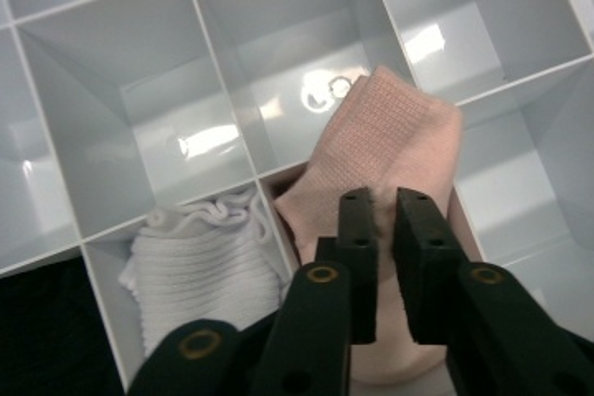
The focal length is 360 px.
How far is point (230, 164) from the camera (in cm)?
17.3
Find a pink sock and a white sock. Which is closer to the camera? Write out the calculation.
Pink sock: at (386, 141), depth ~ 9.4 cm
White sock: at (200, 254), depth ~ 12.1 cm
Depths: 9.4 < 12.1
Answer: pink sock
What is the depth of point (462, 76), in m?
0.177
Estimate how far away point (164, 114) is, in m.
0.174
